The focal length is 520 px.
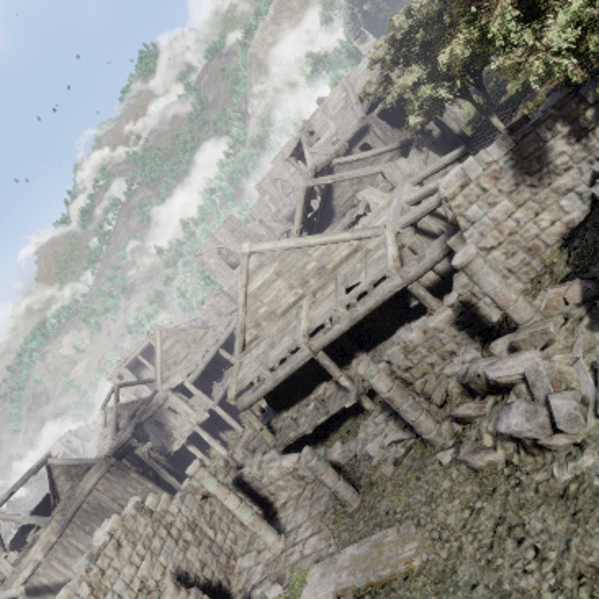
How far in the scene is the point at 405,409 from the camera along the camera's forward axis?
13264 mm

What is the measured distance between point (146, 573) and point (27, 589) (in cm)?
1247

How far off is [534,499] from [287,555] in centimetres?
893

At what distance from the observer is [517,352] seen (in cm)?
1181

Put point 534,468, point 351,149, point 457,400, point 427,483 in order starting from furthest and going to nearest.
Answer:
point 351,149, point 457,400, point 427,483, point 534,468

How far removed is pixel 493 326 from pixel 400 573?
270 inches

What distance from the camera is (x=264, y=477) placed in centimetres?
1910

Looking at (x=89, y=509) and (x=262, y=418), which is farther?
(x=89, y=509)

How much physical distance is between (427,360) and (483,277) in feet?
14.9

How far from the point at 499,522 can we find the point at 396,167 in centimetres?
1671

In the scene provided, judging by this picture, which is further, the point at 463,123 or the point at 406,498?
the point at 463,123

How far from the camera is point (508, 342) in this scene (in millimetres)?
12586

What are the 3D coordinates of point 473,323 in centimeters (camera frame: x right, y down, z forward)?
(461, 71, 1497)

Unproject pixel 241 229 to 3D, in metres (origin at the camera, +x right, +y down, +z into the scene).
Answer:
(-6.06, -6.78, 52.47)

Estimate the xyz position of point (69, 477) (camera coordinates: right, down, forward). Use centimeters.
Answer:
(-1500, 1160, 3170)

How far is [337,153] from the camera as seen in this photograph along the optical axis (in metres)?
34.9

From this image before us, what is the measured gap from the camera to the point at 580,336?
10669 mm

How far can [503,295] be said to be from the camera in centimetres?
1177

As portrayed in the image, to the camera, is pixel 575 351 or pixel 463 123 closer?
pixel 575 351

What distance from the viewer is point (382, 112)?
127ft

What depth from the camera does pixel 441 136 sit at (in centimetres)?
3844

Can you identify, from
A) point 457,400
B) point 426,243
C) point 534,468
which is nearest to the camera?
point 534,468

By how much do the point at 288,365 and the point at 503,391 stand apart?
8752 mm
